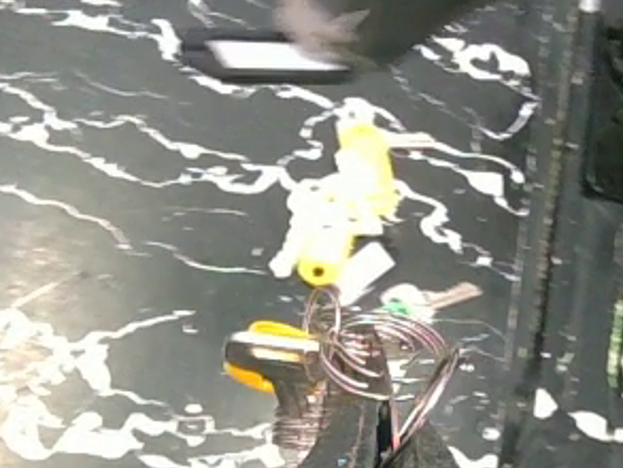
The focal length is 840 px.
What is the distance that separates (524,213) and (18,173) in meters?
0.250

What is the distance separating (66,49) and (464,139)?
0.203 metres

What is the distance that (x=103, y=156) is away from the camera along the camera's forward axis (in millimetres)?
393

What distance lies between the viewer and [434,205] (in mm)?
430

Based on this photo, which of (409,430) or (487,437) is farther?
(487,437)

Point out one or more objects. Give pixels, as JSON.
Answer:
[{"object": "wire ring", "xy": [379, 354]}]

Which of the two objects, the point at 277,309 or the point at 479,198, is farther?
the point at 479,198

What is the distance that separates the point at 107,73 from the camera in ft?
1.345

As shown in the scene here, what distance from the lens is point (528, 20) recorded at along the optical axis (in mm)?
497

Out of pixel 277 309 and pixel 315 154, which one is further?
pixel 315 154

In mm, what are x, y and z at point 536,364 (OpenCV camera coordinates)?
(115, 66, 414)

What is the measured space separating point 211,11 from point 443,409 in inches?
9.03

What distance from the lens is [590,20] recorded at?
1.672ft

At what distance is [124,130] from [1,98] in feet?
0.176

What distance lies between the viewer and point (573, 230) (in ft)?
1.477

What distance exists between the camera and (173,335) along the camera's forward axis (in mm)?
369

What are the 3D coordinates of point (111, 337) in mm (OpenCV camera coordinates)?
(-84, 44, 362)

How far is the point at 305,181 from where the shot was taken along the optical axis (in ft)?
1.360
